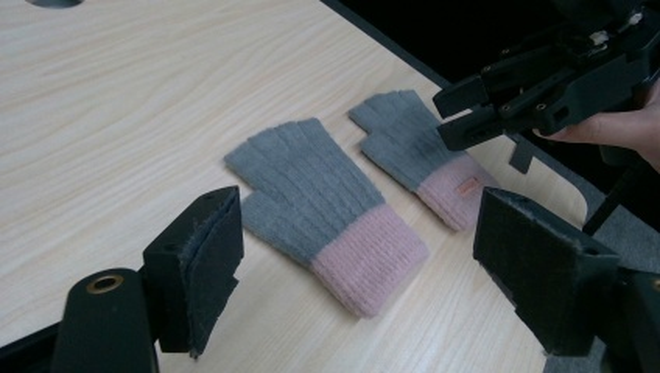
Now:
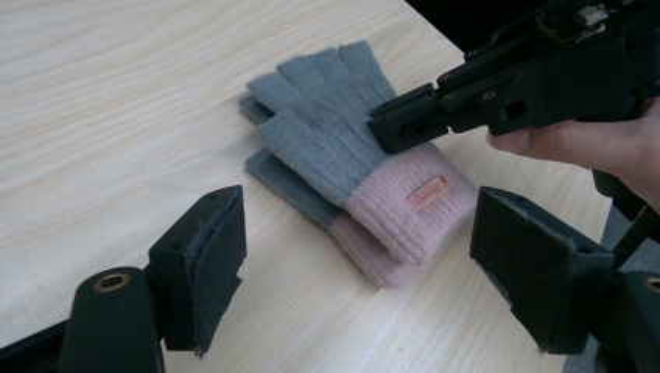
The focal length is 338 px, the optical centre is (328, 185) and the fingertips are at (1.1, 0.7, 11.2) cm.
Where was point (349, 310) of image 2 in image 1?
[332, 340]
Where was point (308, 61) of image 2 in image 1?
[275, 133]
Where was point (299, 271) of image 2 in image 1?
[285, 308]
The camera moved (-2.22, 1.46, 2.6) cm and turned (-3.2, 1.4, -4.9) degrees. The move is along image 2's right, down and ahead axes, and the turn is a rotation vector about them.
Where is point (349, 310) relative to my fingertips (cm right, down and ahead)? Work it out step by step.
Match in image 1: (332, 340)
Lens distortion: small
With the camera's turn undone = (332, 340) rotated by (3.2, -1.4, 4.9) degrees = (312, 317)
Shift in x = 312 − 349 = -37 px
Pixels from centre = 312 − 328 = -16 px
Depth = (focal length × move right − pixels from centre × move ahead) / shift = (338 × (-2.22) − (-16) × 2.6) / (-37) = (-750.36 − (-41.6)) / (-37) = -708.76 / (-37) = 19.2 cm
Right of the camera = (x − centre x) × depth / focal length = (349 − 328) × 19.2 / 338 = 1.2 cm
Down from the camera = (y − centre y) × depth / focal length = (310 − 185) × 19.2 / 338 = 7.1 cm
From the fingertips = (right, down, depth) − fingertips = (1.2, 7.1, 19.2) − (1.1, 0.7, 11.2) = (0.1, 6.4, 8.0) cm
Would closing now pinch that exact spot? no
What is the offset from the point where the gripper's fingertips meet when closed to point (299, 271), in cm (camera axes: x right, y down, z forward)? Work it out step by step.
Match in image 1: (285, 308)
Lens distortion: small
With the camera's turn undone = (285, 308) rotated by (3.2, -1.4, 4.9) degrees = (268, 283)
Shift in x = 268 − 299 = -31 px
Pixels from centre = 268 − 328 = -60 px
Depth = (focal length × move right − pixels from centre × move ahead) / shift = (338 × (-2.22) − (-60) × 2.6) / (-31) = (-750.36 − (-156)) / (-31) = -594.36 / (-31) = 19.2 cm
Right of the camera = (x − centre x) × depth / focal length = (299 − 328) × 19.2 / 338 = -1.6 cm
Down from the camera = (y − centre y) × depth / focal length = (271 − 185) × 19.2 / 338 = 4.9 cm
From the fingertips = (right, down, depth) − fingertips = (-1.6, 4.9, 19.2) − (1.1, 0.7, 11.2) = (-2.7, 4.2, 8.0) cm
Would closing now pinch that exact spot? no
